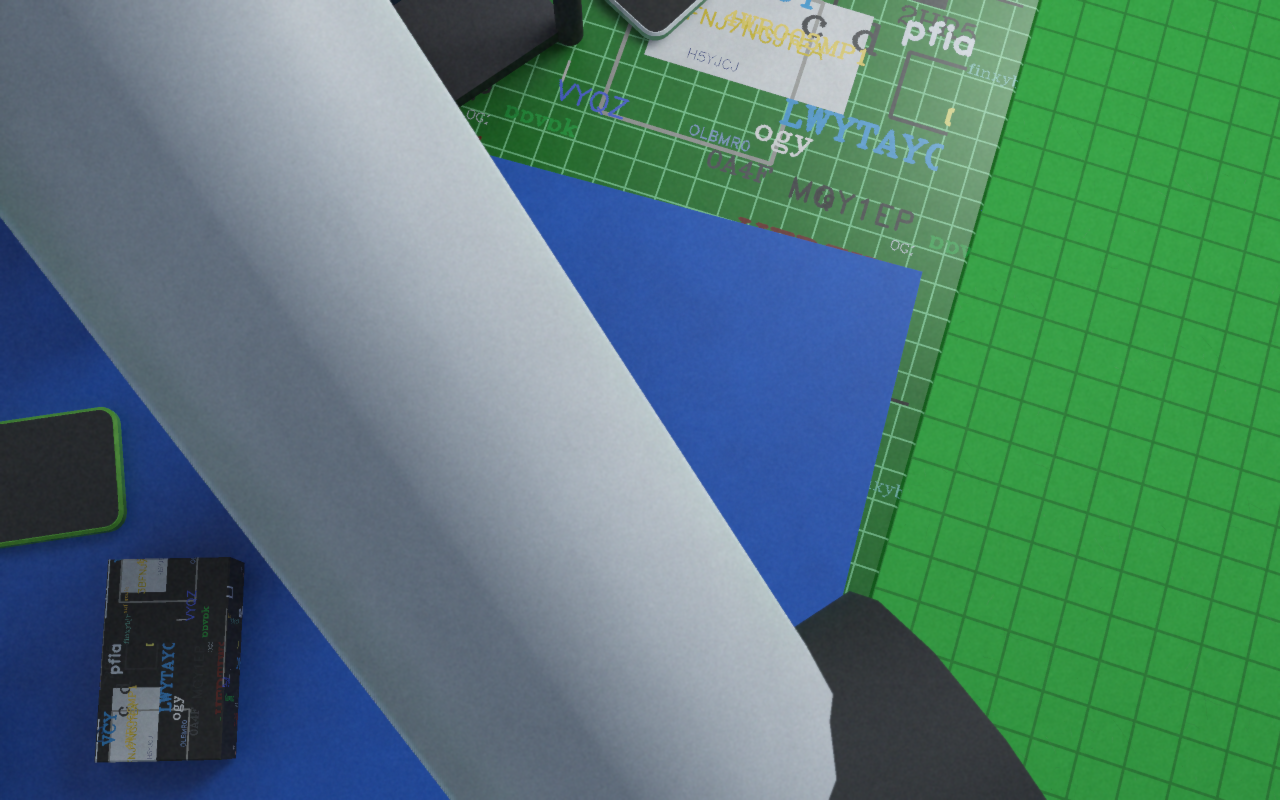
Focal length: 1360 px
<question>Checking: how far is the box seen at (170,660) from my camera right now?</question>
<answer>approximately 68.3 centimetres</answer>
<question>Can you estimate how wide the box seen at (170,660) actually is?</question>
<answer>approximately 6.8 centimetres</answer>
<question>How long is it, the box seen at (170,660)?</question>
<answer>approximately 10.0 centimetres</answer>
